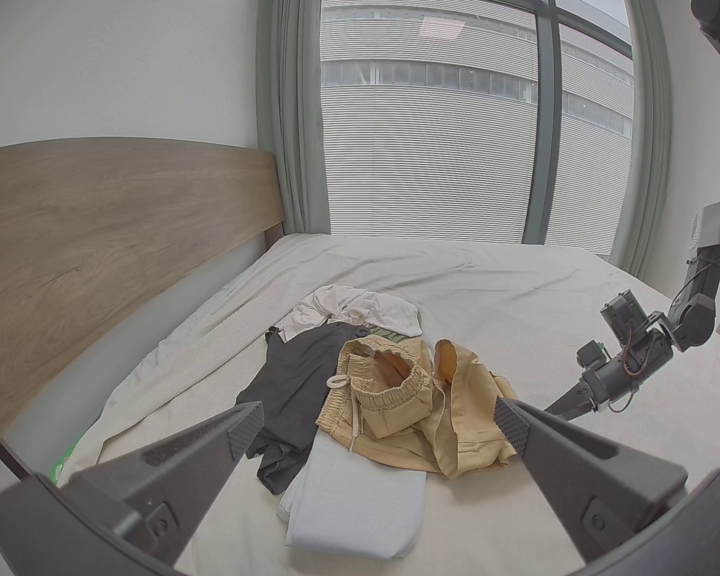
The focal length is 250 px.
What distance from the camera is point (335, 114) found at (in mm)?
1248

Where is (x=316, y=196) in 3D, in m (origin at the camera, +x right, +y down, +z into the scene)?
(-0.246, -0.510, 1.323)

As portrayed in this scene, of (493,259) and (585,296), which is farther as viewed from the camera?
(493,259)

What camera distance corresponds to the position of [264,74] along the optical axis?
102.2cm

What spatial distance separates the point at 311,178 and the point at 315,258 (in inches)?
20.73

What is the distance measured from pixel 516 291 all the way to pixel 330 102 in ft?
4.529

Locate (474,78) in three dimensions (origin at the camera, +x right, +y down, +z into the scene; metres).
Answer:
(0.664, -1.243, 1.093)

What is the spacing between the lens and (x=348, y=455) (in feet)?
0.972

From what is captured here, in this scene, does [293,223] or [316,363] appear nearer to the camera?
[316,363]

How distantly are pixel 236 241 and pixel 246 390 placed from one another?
27.70 inches

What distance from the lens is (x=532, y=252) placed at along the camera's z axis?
1.171m

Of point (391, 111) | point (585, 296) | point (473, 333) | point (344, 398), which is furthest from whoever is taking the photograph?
point (391, 111)

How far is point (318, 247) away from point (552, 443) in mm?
1176

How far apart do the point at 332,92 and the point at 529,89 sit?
1.233 meters

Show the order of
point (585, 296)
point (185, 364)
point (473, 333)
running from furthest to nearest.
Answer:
point (585, 296), point (473, 333), point (185, 364)

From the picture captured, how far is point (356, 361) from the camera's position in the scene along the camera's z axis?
390mm

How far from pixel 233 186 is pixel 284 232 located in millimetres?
563

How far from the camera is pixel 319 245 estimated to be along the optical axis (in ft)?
3.913

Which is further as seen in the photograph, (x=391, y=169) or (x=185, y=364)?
(x=391, y=169)

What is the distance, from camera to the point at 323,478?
0.258 metres

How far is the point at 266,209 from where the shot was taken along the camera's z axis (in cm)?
115.3

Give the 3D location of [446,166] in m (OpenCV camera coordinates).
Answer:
(0.512, -0.726, 1.332)

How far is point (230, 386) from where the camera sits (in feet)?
1.381
